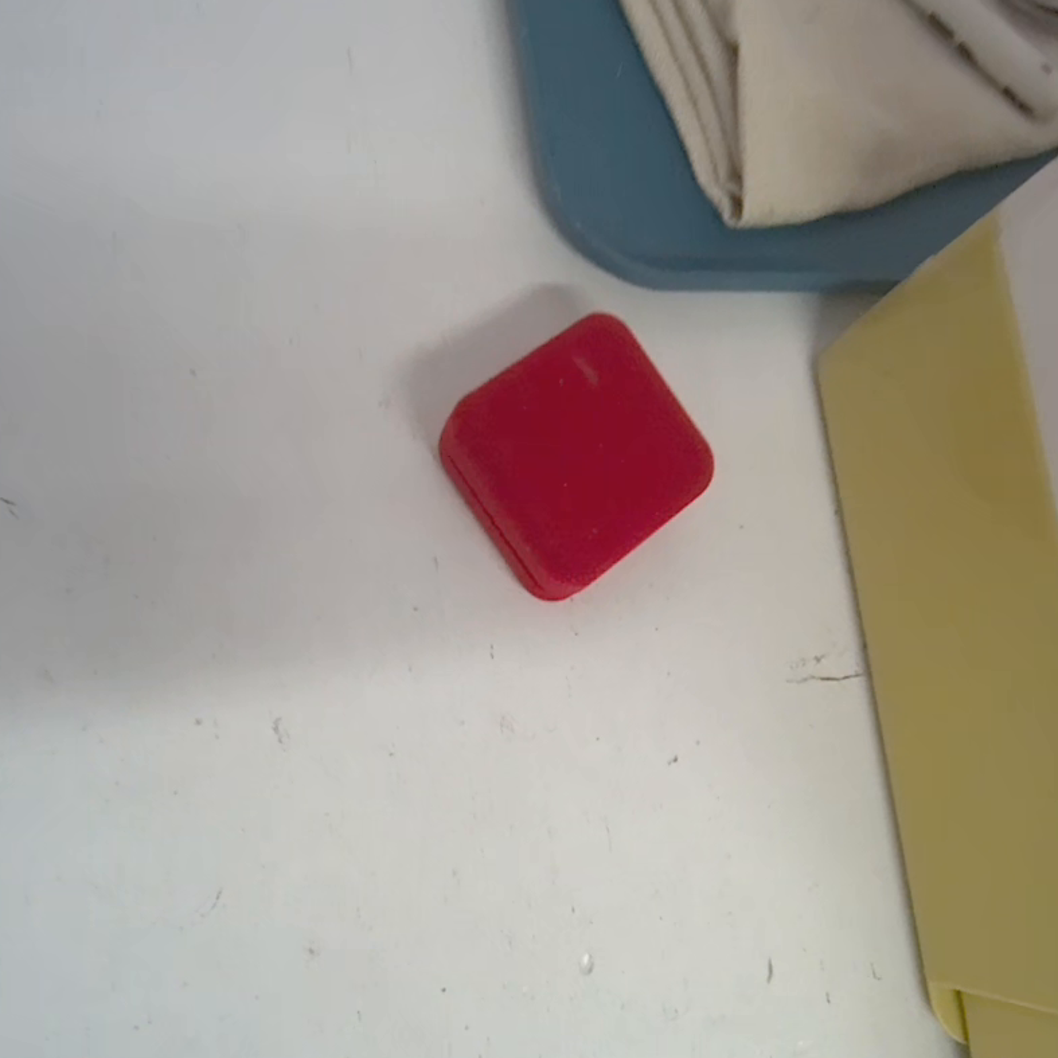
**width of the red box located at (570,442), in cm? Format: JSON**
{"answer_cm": 6.4}

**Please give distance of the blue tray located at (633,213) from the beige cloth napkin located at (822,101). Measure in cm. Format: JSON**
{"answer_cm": 6.8}

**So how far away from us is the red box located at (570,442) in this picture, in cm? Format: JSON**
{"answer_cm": 24.2}

